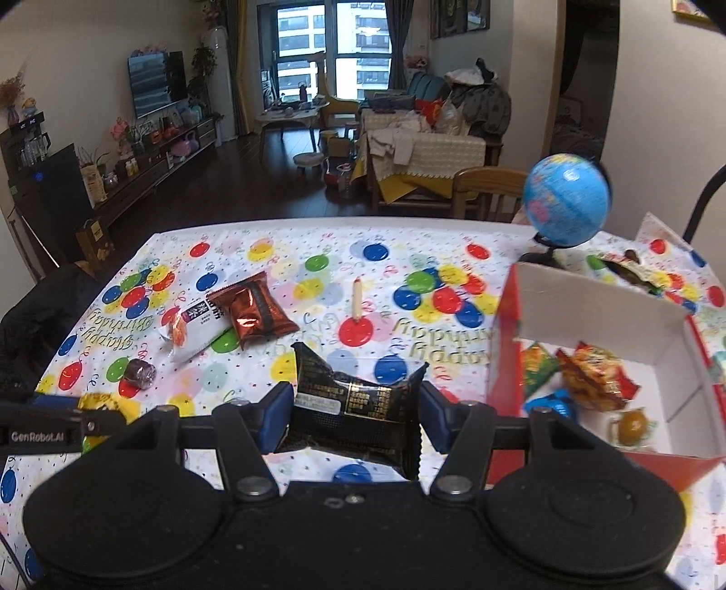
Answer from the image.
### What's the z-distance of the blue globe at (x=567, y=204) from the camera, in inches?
Somewhere near 14.6 in.

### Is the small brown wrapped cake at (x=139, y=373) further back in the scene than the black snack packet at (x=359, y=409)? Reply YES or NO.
YES

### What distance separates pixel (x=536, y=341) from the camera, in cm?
I'd estimate 39.3 cm.

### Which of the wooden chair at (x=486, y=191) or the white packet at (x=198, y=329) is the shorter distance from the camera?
The closer one is the white packet.

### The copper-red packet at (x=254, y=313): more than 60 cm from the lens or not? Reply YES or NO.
NO

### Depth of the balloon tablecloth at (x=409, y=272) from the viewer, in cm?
It's roughly 50.8 cm from the lens.

